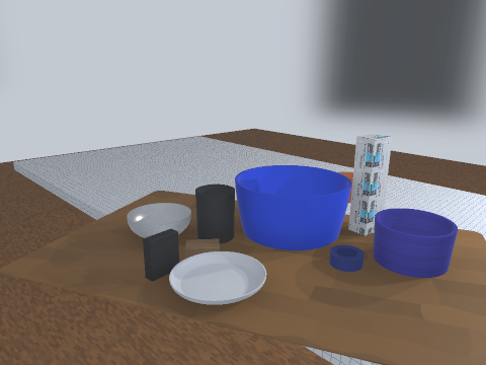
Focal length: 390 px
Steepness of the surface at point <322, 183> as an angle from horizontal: 83°
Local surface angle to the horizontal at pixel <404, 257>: 87°
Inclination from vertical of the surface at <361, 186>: 0°
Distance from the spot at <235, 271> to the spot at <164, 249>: 105 mm
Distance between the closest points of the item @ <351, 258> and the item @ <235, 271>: 109 mm
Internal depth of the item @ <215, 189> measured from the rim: 80 mm
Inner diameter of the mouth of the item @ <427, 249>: 110 mm
